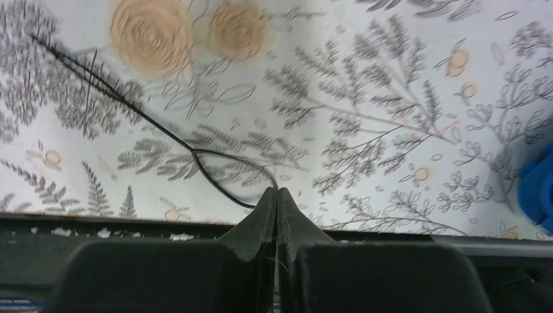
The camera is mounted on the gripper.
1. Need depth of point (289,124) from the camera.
0.161 m
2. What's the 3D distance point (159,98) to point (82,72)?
0.039 m
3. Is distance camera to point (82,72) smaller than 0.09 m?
No
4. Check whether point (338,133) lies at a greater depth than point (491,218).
No
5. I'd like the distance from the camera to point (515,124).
0.170 m
